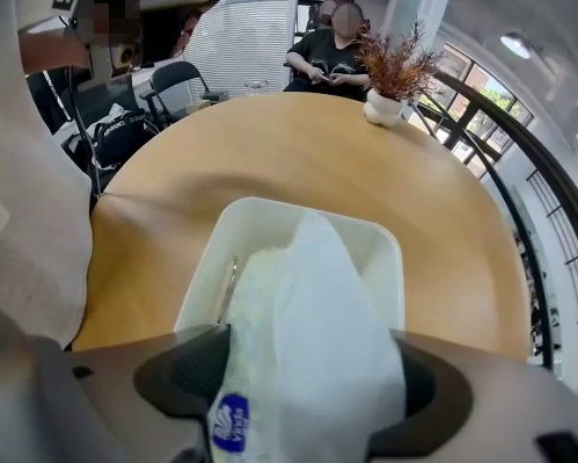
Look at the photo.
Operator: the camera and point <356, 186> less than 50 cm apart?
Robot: Yep.
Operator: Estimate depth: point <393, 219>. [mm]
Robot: 225 mm.
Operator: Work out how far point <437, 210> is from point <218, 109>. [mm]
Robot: 527 mm.
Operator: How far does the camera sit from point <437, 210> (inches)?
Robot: 9.8 in.
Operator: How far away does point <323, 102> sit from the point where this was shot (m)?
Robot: 0.448 m.
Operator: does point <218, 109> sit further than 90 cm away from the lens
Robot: Nope.
